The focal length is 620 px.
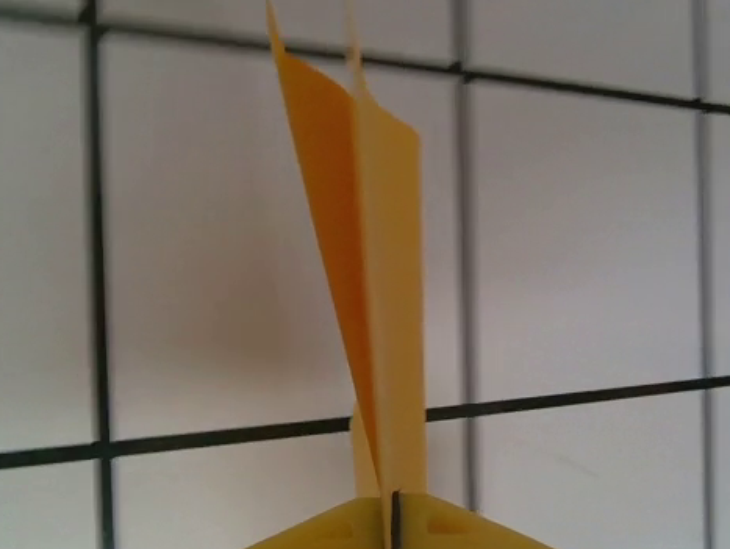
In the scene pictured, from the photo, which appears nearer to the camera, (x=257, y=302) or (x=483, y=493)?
(x=257, y=302)

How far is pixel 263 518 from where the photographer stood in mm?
158

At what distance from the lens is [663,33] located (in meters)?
0.216

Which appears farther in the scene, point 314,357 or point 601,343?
point 601,343

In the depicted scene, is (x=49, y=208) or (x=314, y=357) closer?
(x=49, y=208)

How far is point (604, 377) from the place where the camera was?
20.2 cm

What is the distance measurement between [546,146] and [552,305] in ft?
0.166

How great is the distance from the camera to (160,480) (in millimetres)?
150

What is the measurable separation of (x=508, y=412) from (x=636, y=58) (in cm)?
12.8

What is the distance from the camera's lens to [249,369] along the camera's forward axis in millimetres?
159

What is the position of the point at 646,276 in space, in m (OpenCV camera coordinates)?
(0.097, 0.001, 0.210)

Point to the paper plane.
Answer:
[375,251]

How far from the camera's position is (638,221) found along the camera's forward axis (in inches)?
8.25

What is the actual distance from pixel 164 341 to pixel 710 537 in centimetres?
20.4

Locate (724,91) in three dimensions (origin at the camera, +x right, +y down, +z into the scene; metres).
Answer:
(0.133, -0.068, 0.227)

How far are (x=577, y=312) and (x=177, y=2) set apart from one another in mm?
146

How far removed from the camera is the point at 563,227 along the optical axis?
0.198m

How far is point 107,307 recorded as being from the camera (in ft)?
0.483
